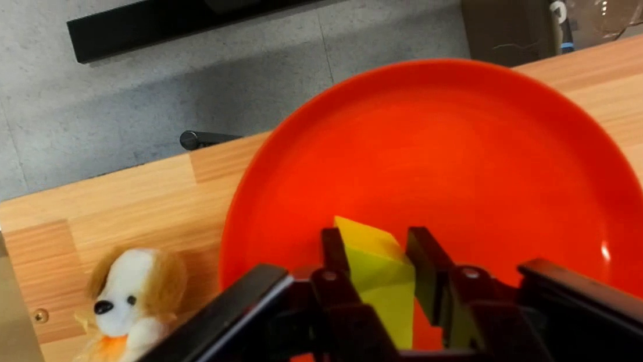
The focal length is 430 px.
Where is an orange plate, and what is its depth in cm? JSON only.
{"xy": [459, 156], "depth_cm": 17.7}
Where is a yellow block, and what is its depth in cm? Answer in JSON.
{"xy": [382, 279], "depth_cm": 16.5}
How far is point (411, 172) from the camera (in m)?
0.181
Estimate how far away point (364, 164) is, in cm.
18.3
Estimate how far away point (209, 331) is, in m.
0.105
